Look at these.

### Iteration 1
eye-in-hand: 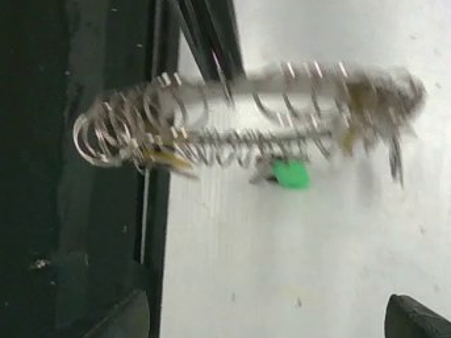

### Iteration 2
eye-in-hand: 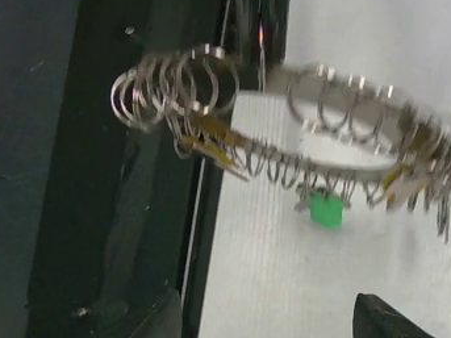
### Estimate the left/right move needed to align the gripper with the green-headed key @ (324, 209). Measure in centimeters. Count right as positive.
3.8

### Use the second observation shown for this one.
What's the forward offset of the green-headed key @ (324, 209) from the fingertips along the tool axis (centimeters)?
18.4

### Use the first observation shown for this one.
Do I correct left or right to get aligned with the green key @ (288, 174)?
right

